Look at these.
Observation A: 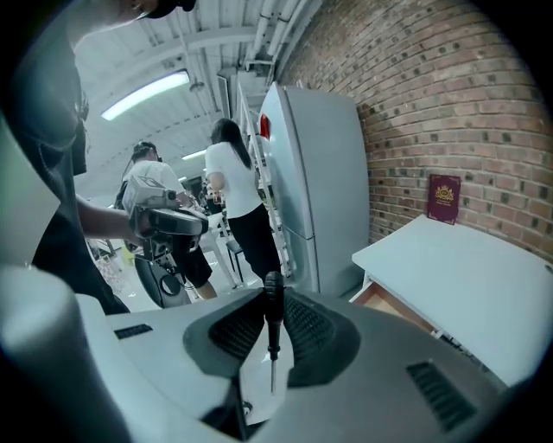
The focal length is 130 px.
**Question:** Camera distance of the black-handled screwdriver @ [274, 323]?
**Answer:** 9.9 cm

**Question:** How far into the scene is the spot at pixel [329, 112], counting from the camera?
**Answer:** 56.6 cm

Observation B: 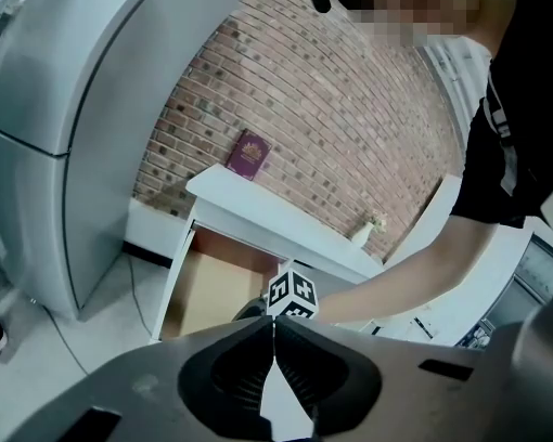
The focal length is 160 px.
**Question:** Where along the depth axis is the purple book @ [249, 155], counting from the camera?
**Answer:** 80.3 cm

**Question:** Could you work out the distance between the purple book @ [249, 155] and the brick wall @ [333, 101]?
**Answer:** 58.4 cm

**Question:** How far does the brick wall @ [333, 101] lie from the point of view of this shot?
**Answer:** 82.3 cm

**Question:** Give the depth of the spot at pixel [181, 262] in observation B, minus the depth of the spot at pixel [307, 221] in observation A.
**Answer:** -36.2 cm

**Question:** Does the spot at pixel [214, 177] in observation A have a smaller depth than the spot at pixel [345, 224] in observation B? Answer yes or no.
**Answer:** yes

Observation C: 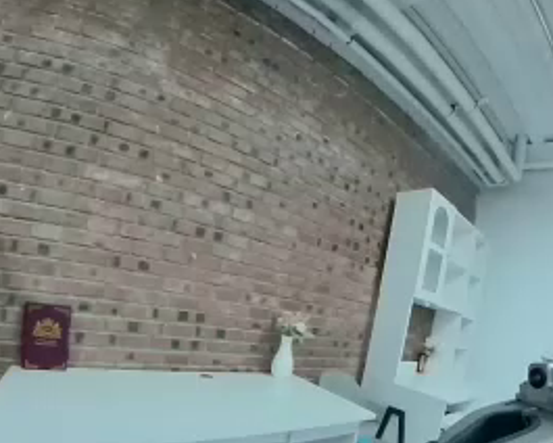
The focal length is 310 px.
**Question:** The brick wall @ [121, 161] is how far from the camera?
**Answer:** 122.5 cm

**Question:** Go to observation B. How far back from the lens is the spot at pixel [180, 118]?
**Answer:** 67.5 cm

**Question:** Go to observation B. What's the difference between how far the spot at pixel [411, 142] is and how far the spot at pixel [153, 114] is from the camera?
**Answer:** 53.0 cm

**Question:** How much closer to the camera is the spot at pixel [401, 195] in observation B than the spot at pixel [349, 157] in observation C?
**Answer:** 60.3 cm

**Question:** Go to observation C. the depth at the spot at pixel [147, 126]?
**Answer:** 128.8 cm

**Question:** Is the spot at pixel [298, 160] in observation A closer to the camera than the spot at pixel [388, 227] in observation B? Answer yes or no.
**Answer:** yes

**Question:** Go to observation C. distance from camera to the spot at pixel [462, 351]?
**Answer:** 193.8 cm

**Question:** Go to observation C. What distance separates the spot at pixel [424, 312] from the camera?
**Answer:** 203.4 cm

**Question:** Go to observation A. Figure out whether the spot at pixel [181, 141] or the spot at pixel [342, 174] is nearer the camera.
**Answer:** the spot at pixel [342, 174]

